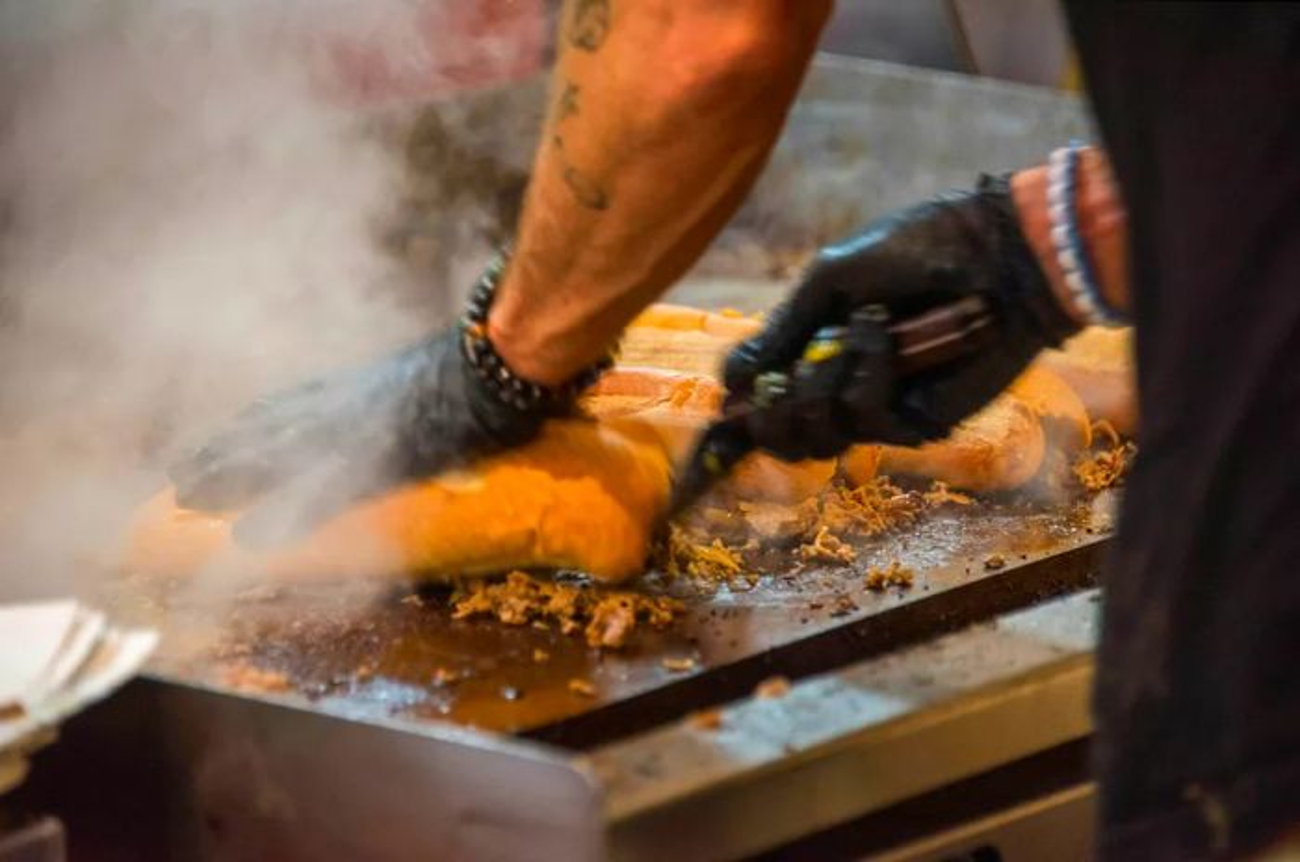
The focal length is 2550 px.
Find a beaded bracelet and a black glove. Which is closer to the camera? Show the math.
Beaded bracelet: at (1074, 240), depth ~ 104.1 cm
Black glove: at (355, 439), depth ~ 119.6 cm
Compare the depths: 104.1 < 119.6
Closer to the camera: beaded bracelet
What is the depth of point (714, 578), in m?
1.196
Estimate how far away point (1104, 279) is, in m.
1.038
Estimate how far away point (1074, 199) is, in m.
1.047
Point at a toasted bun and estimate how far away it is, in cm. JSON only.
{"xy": [454, 517], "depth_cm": 117.8}
